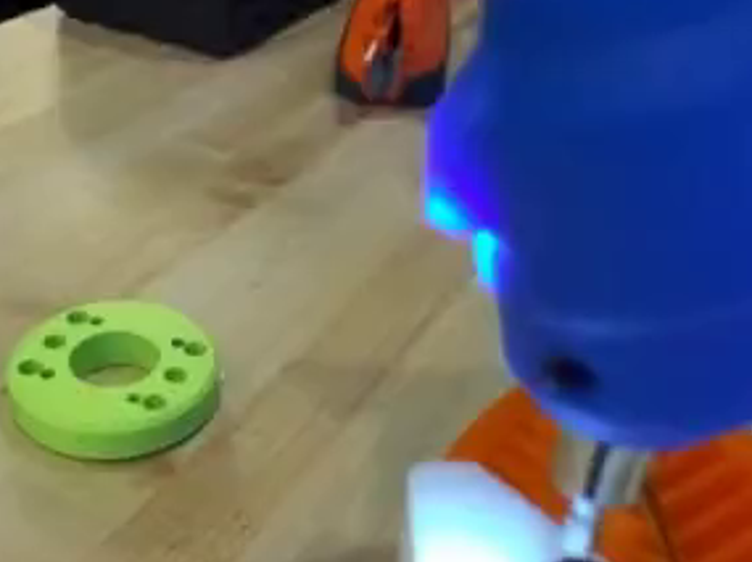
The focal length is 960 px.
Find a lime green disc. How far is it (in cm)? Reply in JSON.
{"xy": [112, 375], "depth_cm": 43.0}
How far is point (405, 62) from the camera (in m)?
0.667
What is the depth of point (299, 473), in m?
0.397
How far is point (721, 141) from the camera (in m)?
0.079
